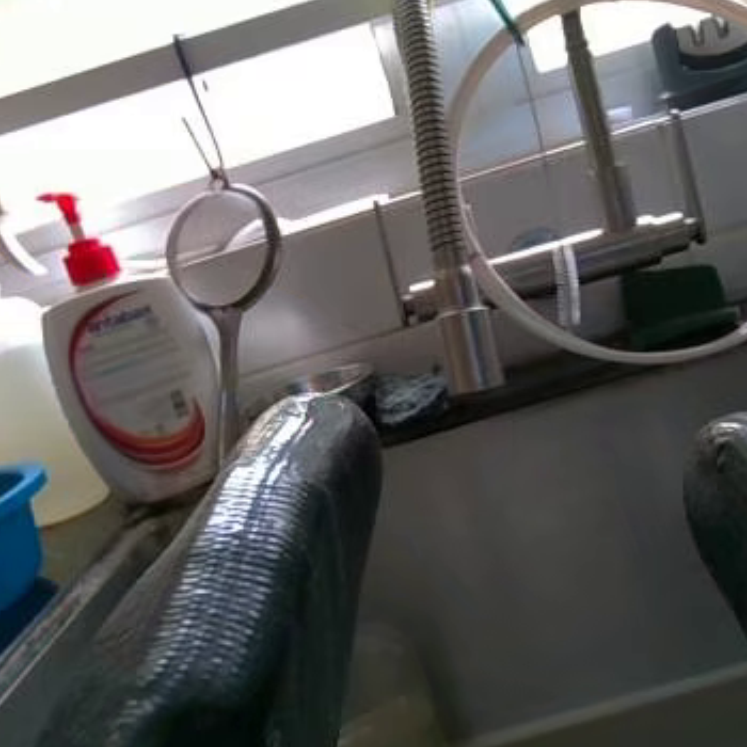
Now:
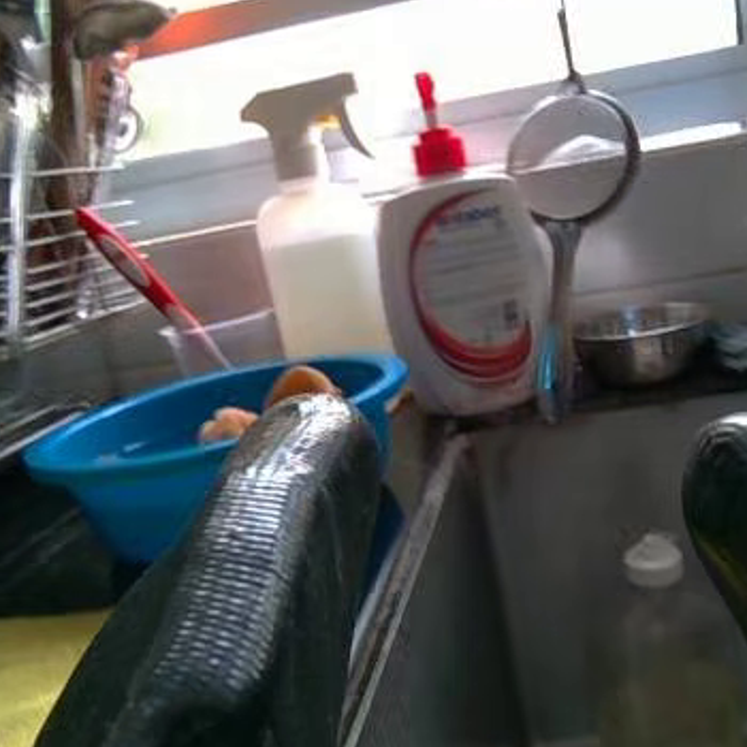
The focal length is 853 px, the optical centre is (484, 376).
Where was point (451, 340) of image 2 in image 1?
[124, 434]
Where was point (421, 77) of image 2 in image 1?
[59, 197]
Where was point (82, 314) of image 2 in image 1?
out of view
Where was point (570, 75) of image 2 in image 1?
[212, 173]
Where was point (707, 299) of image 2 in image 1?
[373, 359]
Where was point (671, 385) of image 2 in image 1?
hidden
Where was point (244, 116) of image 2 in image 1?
out of view
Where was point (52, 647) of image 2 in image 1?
out of view
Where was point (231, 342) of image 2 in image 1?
out of view
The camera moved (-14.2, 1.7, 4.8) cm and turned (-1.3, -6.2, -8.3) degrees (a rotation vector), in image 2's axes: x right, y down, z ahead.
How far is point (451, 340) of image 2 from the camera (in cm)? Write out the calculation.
Same point in image 1: (124, 434)
Lens distortion: small
Corrected for the turn = (124, 434) rotated by (1.3, 6.2, 8.3) degrees = (225, 369)
Parallax in x = 225 - 451 = -226 px
Pixels from centre = 225 - 484 = -259 px
Depth = (focal length * move right - pixels from centre * move ahead) / parallax = (853 * (-14.2) - (-259) * 4.8) / (-226) = (-12112.6 - (-1243.2)) / (-226) = -10869.4 / (-226) = 48.1 cm
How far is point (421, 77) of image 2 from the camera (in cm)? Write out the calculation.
Same point in image 1: (59, 197)
Lens distortion: small
Corrected for the turn = (59, 197) rotated by (1.3, 6.2, 8.3) degrees = (196, 134)
Parallax in x = 196 - 421 = -225 px
Pixels from centre = 196 - 484 = -288 px
Depth = (focal length * move right - pixels from centre * move ahead) / parallax = (853 * (-14.2) - (-288) * 4.8) / (-225) = (-12112.6 - (-1382.4)) / (-225) = -10730.2 / (-225) = 47.7 cm
